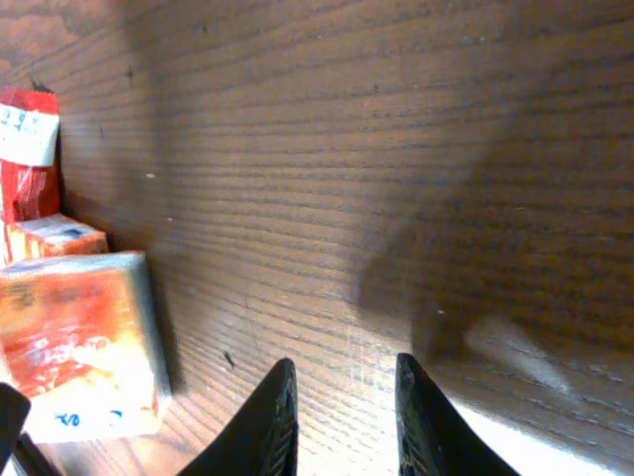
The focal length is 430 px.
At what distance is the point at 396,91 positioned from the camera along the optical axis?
0.276 ft

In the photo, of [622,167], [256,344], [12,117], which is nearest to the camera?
[622,167]

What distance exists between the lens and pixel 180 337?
179 millimetres

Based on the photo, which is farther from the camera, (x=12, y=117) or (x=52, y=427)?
(x=12, y=117)

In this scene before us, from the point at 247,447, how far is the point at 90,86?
167 mm

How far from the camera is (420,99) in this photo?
0.081 metres

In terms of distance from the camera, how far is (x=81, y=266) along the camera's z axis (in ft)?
0.536

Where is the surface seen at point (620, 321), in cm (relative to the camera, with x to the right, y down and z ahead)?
(5.0, 1.4, 6.8)

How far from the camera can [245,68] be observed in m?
0.112

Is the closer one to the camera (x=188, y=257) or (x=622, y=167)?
(x=622, y=167)

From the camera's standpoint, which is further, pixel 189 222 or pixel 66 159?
pixel 66 159

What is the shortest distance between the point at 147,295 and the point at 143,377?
33 mm

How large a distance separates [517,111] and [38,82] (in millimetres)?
225

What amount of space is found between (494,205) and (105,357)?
15.5 cm

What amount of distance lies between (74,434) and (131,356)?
42mm

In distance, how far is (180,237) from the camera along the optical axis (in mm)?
158

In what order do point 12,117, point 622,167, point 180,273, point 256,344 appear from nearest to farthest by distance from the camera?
point 622,167, point 256,344, point 180,273, point 12,117

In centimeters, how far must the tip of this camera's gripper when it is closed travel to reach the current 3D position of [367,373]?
1.8

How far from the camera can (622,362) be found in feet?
0.226

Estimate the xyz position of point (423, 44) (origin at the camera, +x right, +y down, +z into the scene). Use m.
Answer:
(0.020, -0.036, 0.078)

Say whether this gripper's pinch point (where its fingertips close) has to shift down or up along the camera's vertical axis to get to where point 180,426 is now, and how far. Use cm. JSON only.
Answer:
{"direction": "down", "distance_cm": 5.4}

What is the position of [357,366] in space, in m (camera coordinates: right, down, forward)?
(0.011, 0.034, 0.113)

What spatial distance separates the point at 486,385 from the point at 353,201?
0.160 ft

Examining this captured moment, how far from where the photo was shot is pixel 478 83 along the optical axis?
0.240 ft

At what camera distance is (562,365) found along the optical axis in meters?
0.076

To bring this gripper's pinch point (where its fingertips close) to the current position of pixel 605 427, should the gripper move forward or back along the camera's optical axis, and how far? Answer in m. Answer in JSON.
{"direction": "back", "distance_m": 0.022}

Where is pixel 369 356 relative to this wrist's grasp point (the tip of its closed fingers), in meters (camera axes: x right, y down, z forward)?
(0.009, -0.004, 0.014)
